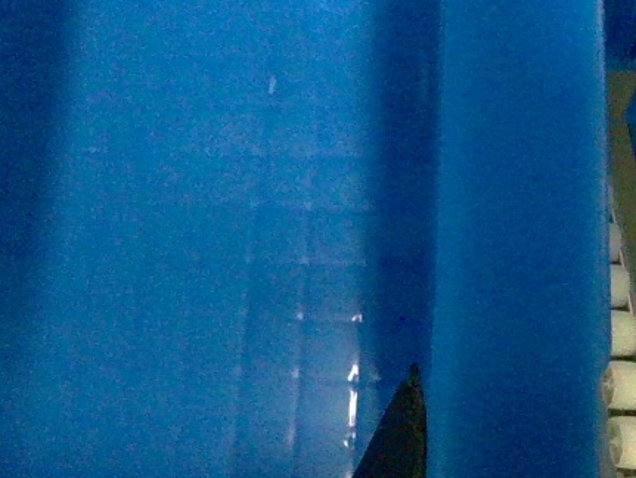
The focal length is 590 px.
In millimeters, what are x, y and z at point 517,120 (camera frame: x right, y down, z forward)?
(22, -13, 64)

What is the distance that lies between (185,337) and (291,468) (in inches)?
2.36

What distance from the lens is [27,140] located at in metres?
0.247

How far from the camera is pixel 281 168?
0.228 meters

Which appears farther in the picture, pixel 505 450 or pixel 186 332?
pixel 186 332

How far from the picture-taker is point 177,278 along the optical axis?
0.222m

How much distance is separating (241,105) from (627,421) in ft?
0.919

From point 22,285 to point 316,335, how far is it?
0.113m

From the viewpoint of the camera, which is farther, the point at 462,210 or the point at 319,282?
the point at 319,282

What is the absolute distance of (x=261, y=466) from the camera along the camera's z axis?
206 mm

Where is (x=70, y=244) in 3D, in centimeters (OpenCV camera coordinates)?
(-9.2, 0.2, 23.4)

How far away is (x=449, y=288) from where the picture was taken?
0.063 metres

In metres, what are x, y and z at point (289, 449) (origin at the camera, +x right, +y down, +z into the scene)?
(-0.010, 0.073, 0.206)

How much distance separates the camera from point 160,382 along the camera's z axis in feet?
0.710

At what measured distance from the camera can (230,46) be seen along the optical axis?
235mm

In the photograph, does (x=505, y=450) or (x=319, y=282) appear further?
(x=319, y=282)

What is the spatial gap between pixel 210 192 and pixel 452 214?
6.81 inches

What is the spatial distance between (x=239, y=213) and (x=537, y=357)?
17.4 centimetres

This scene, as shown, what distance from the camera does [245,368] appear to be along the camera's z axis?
21.2cm

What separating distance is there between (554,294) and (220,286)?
170 millimetres

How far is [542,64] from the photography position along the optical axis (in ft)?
0.211
